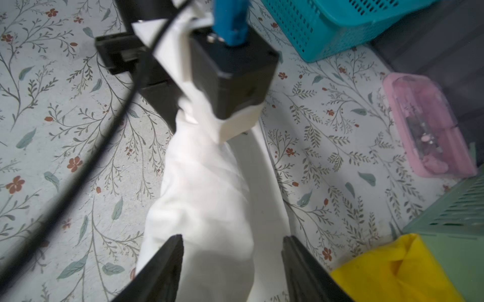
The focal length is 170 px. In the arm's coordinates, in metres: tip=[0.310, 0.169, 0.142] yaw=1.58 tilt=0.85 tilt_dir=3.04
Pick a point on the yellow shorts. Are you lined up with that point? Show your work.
Yellow shorts: at (392, 274)
Going straight down, the gripper lands at: (222, 230)
Gap right in the picture ≈ 0.223 m
Gap up in the picture ≈ -0.047 m
Picture right, in the arm's axes = (cos(yaw), sin(yaw)) = (cos(1.58), sin(1.58)) = (-0.009, 1.000)
Picture up, in the arm's axes = (-sin(yaw), cos(yaw)) = (-1.000, -0.009)
Move = gap right × picture right + gap up × picture up = 0.223 × (-0.009, 1.000) + (-0.047) × (-1.000, -0.009) = (0.045, 0.223) m
New position = tip + move = (0.310, 0.169) + (0.045, 0.223) = (0.355, 0.392) m
Distance to move = √(0.045² + 0.223²) = 0.227 m
Lined up (within 0.02 m)? 0.227 ≥ 0.02, so no
